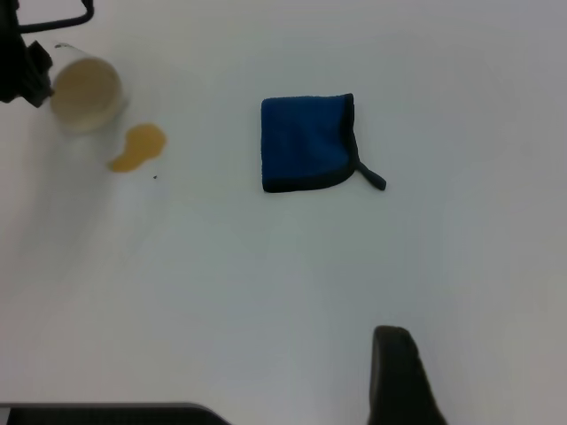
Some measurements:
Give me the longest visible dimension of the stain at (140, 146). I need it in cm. about 6.8 centimetres
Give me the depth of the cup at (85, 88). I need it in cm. about 63.2 centimetres
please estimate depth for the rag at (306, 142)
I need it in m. about 0.596 metres
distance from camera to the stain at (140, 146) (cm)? about 62.0 centimetres
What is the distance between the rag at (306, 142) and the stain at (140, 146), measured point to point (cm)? about 19.0 centimetres
